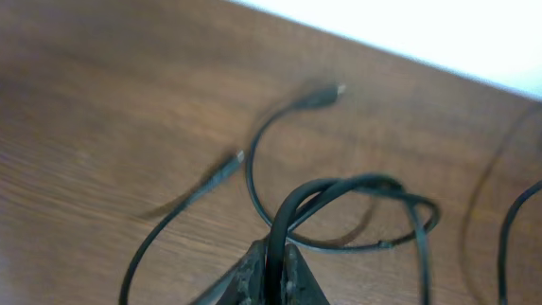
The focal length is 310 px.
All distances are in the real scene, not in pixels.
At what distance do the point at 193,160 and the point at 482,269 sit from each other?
0.976 feet

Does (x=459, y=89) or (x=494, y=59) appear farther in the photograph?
(x=459, y=89)

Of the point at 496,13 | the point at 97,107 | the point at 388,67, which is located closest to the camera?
the point at 496,13

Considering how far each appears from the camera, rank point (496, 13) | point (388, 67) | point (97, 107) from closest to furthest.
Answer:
point (496, 13)
point (97, 107)
point (388, 67)

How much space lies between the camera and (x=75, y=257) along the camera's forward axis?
0.865ft

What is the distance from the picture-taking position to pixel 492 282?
0.289m

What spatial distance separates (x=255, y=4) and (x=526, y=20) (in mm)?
245

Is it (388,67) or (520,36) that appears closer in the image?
(520,36)

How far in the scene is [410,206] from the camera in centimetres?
29.8

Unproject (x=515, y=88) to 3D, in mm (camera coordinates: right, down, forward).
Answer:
(270, -70, 328)

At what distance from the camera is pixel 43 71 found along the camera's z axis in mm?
296

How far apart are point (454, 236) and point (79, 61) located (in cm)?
40.5

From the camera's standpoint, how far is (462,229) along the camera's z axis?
0.976 ft

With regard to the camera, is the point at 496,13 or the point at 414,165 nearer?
the point at 496,13

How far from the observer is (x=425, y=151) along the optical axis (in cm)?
31.2

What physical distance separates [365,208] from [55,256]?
0.278 m

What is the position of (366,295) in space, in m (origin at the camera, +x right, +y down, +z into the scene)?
(0.087, 0.130, 0.277)

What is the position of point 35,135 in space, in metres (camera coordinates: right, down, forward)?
(-0.215, -0.015, 0.282)

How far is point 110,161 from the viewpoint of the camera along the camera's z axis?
283 mm

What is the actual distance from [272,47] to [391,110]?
14.0cm

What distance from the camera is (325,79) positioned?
0.319 m

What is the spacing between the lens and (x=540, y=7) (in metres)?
0.231

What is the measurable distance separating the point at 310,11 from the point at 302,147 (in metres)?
0.140
